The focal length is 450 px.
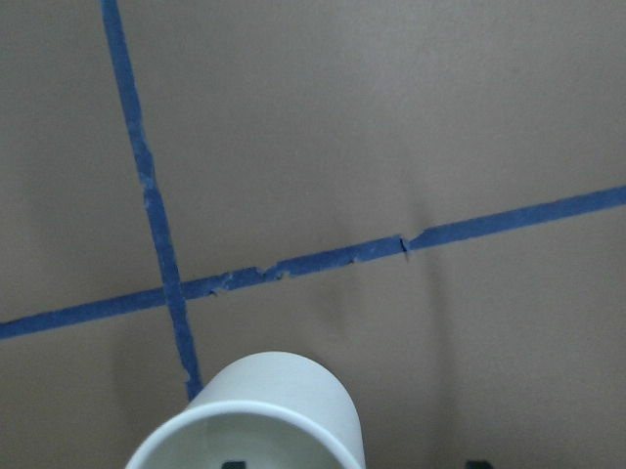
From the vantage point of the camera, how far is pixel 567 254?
0.23 meters

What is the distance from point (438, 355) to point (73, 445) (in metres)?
0.20

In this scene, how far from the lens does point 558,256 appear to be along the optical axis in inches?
9.16

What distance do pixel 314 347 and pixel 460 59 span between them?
0.17 meters

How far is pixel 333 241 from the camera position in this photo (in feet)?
0.78

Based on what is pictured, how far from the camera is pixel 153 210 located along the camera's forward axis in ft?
0.80

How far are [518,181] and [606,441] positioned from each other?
14.2 centimetres

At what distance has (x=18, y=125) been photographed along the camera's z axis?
246mm

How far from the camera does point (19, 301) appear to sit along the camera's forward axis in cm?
24.6

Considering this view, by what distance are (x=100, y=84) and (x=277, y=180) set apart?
109 mm

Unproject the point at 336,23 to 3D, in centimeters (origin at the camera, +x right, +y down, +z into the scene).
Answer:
(1.2, -11.0, 23.8)

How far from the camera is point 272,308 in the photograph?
24.0 cm

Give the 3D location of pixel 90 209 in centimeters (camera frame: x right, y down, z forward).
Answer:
(-12.1, -1.3, 24.4)

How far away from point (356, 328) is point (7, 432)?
0.20m

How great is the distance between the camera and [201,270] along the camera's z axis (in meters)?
0.24

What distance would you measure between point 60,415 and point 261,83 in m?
0.21

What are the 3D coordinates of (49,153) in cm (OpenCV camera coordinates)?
(-14.4, -4.3, 24.5)

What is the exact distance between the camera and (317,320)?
9.39 inches
